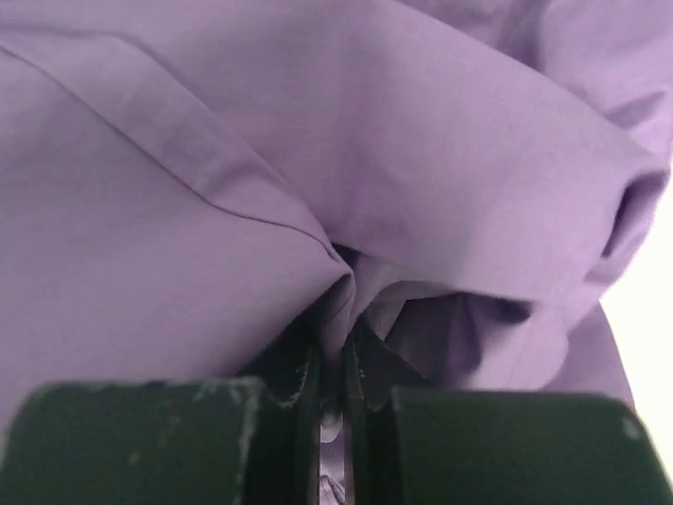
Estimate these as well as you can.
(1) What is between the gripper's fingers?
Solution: Some bunched-up fabric
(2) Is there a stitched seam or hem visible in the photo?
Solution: Yes, there is
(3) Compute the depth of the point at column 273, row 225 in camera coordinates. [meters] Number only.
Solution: 0.118
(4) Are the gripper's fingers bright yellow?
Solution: No, they are dark
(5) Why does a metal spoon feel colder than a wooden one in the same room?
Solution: Metal conducts heat away from your hand faster than wood does.
